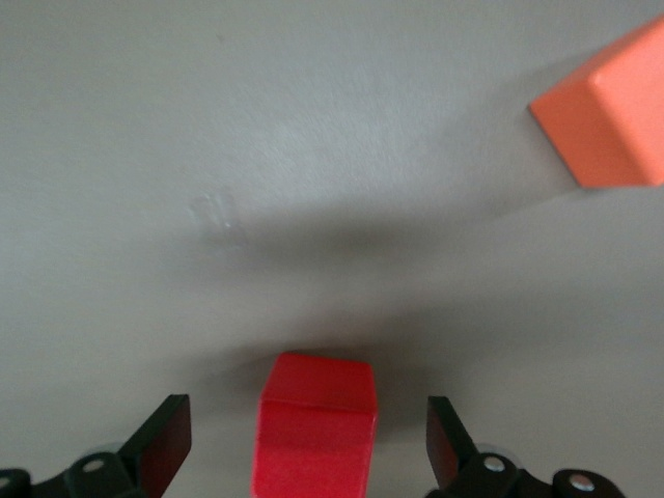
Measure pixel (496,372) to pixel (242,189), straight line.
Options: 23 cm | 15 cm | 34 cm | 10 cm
15 cm
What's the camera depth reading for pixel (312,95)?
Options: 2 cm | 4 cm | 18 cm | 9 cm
18 cm
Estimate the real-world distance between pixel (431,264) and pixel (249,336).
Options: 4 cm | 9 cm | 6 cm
9 cm
